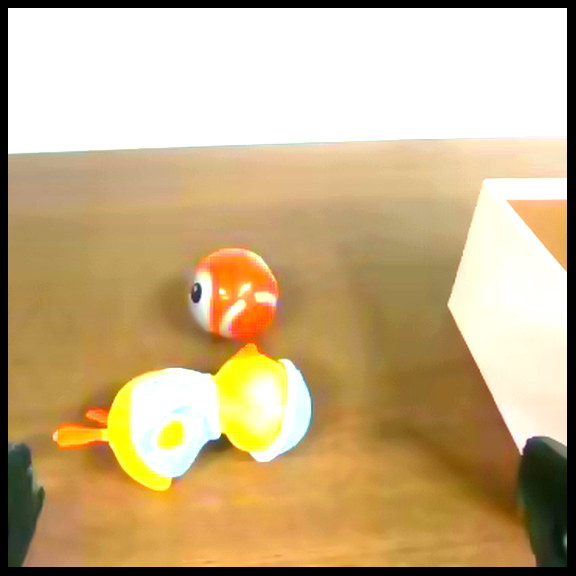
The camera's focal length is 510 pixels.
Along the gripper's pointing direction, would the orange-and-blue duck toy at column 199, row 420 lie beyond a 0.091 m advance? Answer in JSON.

{"answer": true}

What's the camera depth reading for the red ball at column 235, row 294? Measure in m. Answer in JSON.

{"answer_m": 0.310}

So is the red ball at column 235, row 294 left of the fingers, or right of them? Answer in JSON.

{"answer": "left"}

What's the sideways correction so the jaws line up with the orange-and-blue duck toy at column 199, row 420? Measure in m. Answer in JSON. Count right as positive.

{"right_m": -0.040}

